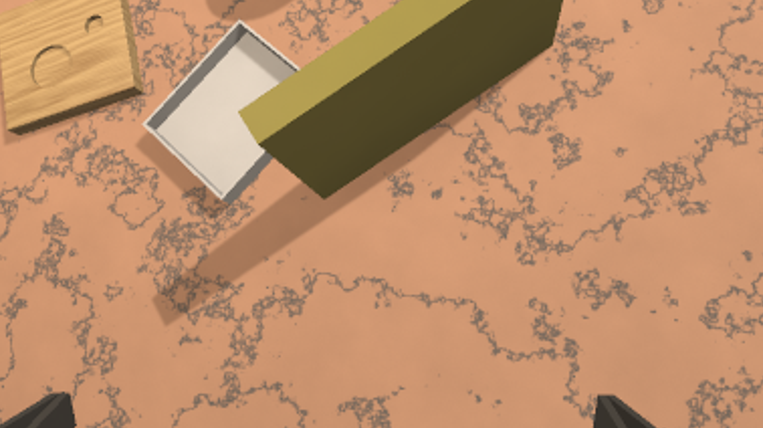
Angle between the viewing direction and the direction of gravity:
16°
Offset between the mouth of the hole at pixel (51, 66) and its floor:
0.003 m
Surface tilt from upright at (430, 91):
0°
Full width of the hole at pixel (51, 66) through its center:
0.034 m
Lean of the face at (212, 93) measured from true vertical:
90°
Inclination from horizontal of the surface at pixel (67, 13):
0°
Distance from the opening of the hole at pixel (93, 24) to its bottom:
0.004 m
